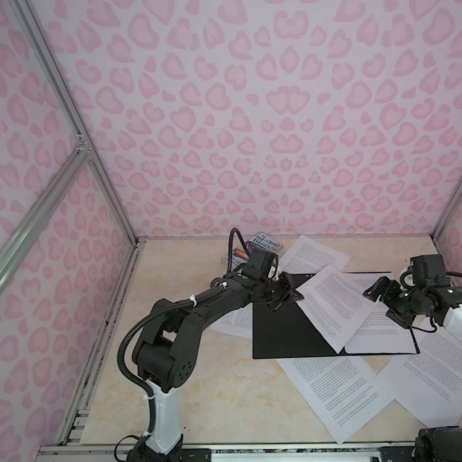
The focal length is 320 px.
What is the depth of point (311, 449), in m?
0.782
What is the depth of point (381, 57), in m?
0.815
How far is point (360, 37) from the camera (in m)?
0.781
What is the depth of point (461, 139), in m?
0.973
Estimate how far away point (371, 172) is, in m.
1.066
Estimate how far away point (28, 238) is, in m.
0.705
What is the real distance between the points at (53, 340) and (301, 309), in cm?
66.6
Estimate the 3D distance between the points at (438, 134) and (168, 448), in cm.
108.8
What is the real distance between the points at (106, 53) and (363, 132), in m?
0.719
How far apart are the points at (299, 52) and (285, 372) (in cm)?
84.7
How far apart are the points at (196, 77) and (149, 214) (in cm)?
52.2
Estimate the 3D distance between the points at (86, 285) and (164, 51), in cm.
69.9
